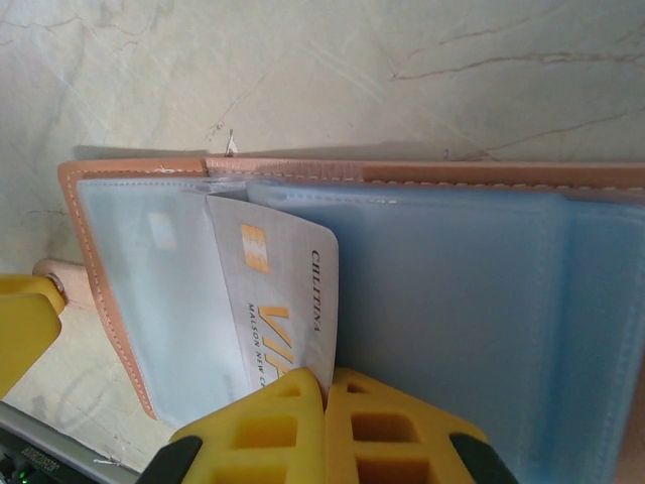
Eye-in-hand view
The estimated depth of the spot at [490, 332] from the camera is 7.4 cm.
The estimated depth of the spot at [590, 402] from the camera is 7.0 cm.
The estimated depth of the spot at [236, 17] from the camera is 8.0 cm.
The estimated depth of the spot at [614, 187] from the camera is 6.0 cm.
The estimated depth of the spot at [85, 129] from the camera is 11.9 cm.
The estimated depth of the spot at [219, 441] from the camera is 6.2 cm.
